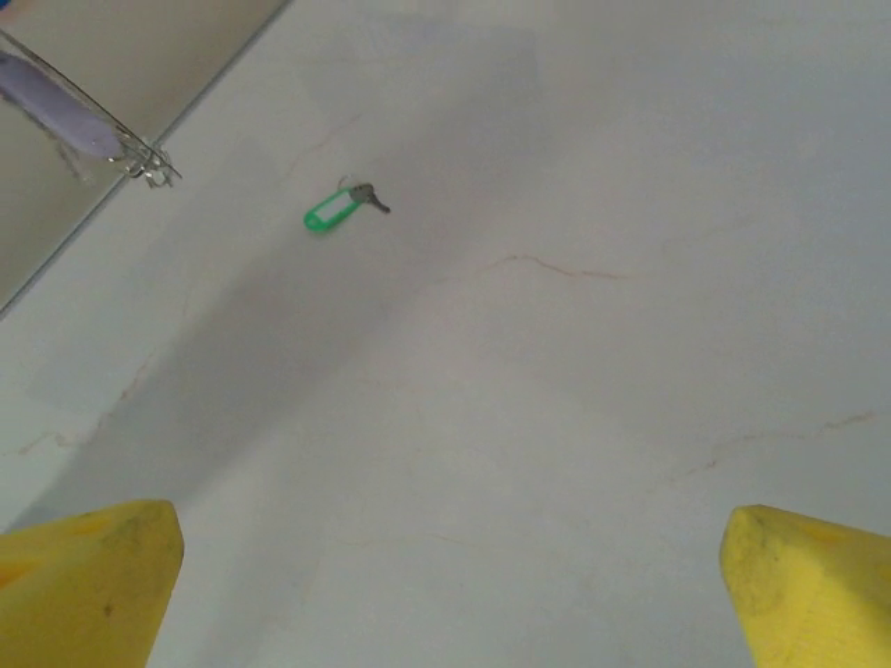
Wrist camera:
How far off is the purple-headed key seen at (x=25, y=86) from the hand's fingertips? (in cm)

29.3 cm.

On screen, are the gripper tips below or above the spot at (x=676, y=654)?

Above.

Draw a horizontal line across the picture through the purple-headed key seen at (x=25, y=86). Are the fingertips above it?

No.

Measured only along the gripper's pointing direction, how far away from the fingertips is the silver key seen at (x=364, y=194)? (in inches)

13.2 in.

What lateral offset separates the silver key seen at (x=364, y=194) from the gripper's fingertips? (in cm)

Left by 6.3 cm.

